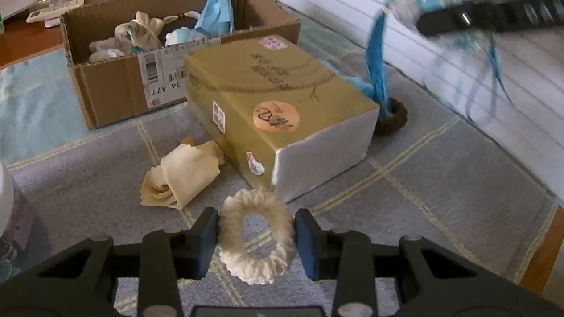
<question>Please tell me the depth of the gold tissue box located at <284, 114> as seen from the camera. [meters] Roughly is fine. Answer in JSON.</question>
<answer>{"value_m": 0.21}</answer>
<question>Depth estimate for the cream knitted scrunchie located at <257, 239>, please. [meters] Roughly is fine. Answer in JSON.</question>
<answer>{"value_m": 0.21}</answer>
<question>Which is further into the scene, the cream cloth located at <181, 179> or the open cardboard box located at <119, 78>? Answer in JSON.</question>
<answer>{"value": "open cardboard box"}</answer>
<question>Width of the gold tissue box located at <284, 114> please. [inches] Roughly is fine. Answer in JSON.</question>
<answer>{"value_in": 5}</answer>
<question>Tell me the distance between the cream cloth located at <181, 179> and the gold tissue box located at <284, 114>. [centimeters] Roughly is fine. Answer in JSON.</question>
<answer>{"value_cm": 8}</answer>
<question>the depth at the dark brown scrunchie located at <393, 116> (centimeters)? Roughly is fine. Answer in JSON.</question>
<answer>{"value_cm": 28}</answer>
